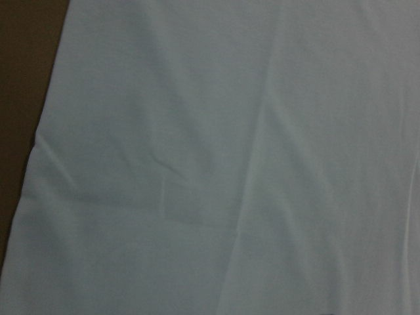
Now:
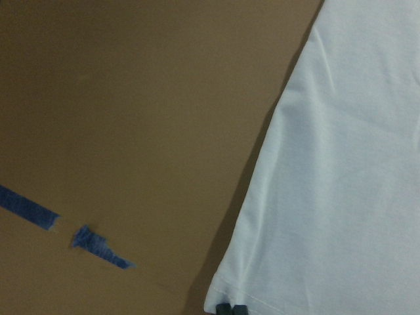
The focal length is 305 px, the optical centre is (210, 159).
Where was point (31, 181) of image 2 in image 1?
out of view
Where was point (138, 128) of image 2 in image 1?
out of view
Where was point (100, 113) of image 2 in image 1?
out of view
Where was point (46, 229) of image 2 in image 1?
out of view
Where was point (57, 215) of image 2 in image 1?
out of view
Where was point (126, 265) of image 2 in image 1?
out of view
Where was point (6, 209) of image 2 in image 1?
out of view
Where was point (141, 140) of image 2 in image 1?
out of view
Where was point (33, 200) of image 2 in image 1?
out of view
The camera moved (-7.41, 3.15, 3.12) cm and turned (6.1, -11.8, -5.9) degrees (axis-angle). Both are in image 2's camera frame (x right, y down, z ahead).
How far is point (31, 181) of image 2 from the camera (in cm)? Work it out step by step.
Same point in image 1: out of view, so can't triangulate
Depth by eye ≈ 16.6 cm
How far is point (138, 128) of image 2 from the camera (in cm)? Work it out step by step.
Same point in image 1: out of view, so can't triangulate
Depth by eye ≈ 17.1 cm
